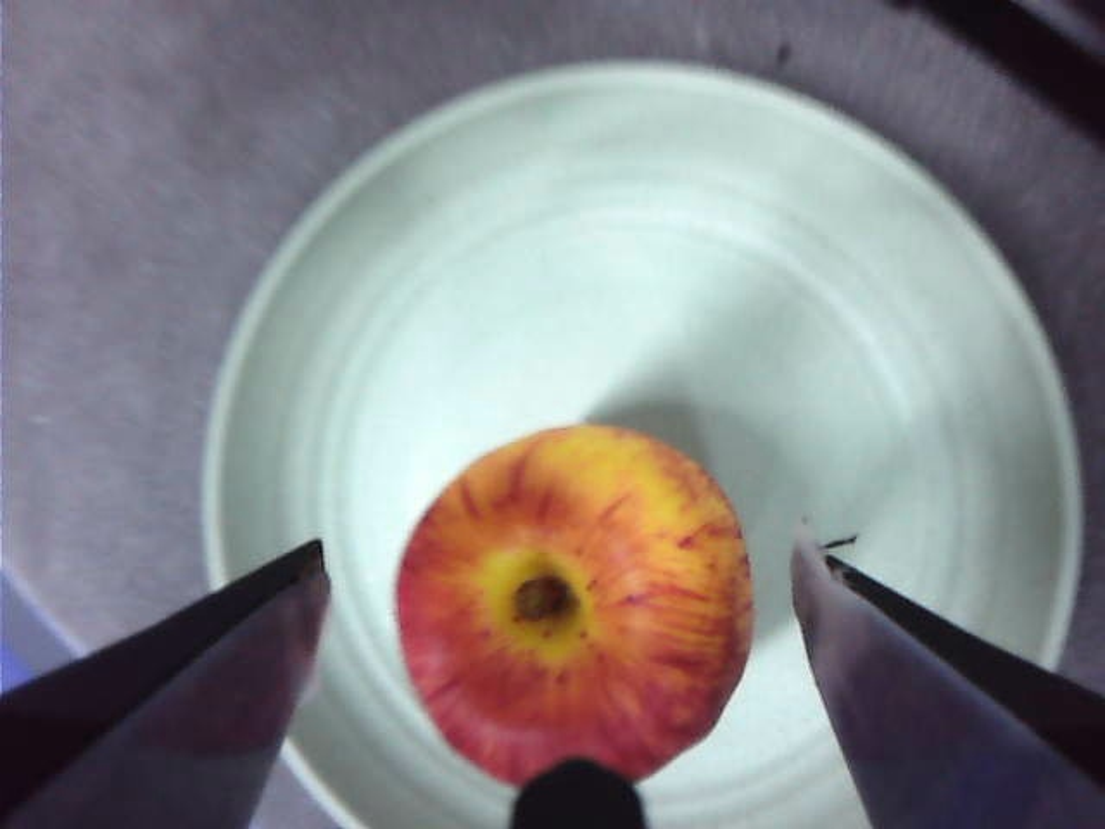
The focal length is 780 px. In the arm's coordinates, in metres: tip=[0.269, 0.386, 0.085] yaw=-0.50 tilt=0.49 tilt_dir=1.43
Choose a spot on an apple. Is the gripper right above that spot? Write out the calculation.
Apple: at (574, 594)
Spot straight below the gripper: (568, 560)
Error right in the image ≈ 0.000 m
Error up in the image ≈ -0.007 m
Image right, in the arm's axes = (cos(yaw), sin(yaw)) = (cos(-0.50), sin(-0.50)) = (0.878, -0.479)
Image up, in the arm's axes = (-sin(yaw), cos(yaw)) = (0.479, 0.878)
Move = error right × image right + error up × image up = 0.000 × (0.878, -0.479) + (-0.007) × (0.479, 0.878) = (-0.003, -0.006) m
Target = tip + move = (0.269, 0.386) + (-0.003, -0.006) = (0.266, 0.380) m
Distance to move = √((-0.003)² + (-0.006)²) = 0.007 m
Lined up (within 0.02 m)? 0.007 < 0.02, so yes
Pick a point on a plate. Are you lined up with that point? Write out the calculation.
Plate: at (681, 254)
Spot straight below the gripper: (568, 560)
Error right in the image ≈ 0.017 m
Error up in the image ≈ 0.071 m
Image right, in the arm's axes = (cos(yaw), sin(yaw)) = (cos(-0.50), sin(-0.50)) = (0.878, -0.479)
Image up, in the arm's axes = (-sin(yaw), cos(yaw)) = (0.479, 0.878)
Move = error right × image right + error up × image up = 0.017 × (0.878, -0.479) + 0.071 × (0.479, 0.878) = (0.049, 0.054) m
Target = tip + move = (0.269, 0.386) + (0.049, 0.054) = (0.318, 0.440) m
Distance to move = √(0.049² + 0.054²) = 0.073 m
Lined up (within 0.02 m)? 0.073 ≥ 0.02, so no
